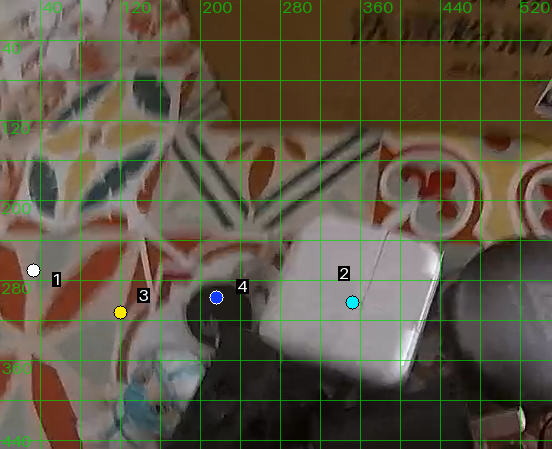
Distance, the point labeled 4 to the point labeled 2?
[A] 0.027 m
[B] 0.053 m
B
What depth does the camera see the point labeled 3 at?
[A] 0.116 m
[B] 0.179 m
B
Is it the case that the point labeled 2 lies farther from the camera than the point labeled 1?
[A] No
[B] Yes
A
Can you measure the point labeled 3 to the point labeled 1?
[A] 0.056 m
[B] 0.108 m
A
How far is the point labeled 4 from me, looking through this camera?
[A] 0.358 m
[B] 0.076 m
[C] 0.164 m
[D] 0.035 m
C
